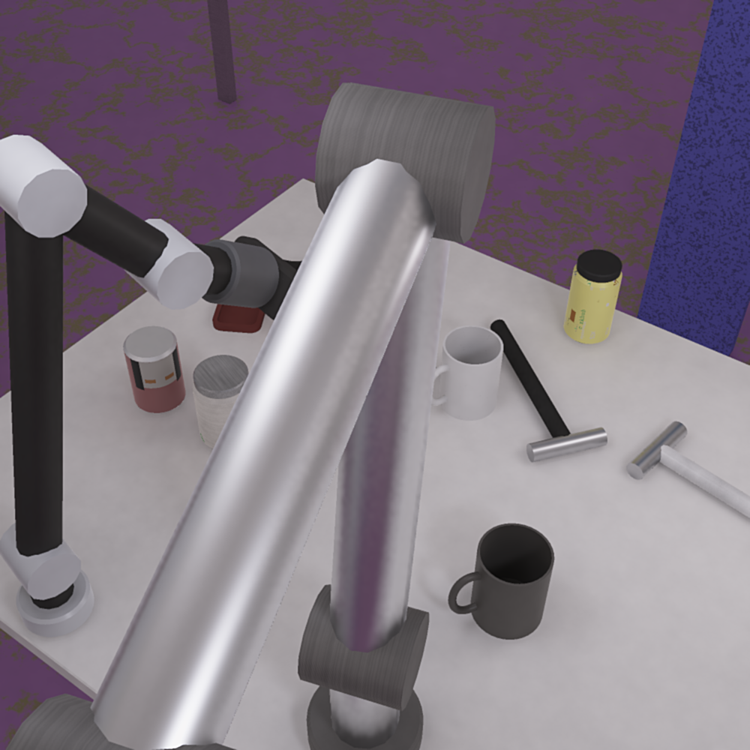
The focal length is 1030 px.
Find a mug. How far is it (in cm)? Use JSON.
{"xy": [513, 565], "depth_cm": 125.8}
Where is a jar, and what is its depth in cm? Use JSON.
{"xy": [592, 296], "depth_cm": 152.4}
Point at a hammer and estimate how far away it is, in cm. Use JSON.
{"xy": [685, 468], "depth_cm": 138.6}
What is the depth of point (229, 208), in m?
3.431
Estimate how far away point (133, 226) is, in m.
0.968
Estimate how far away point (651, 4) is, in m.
4.573
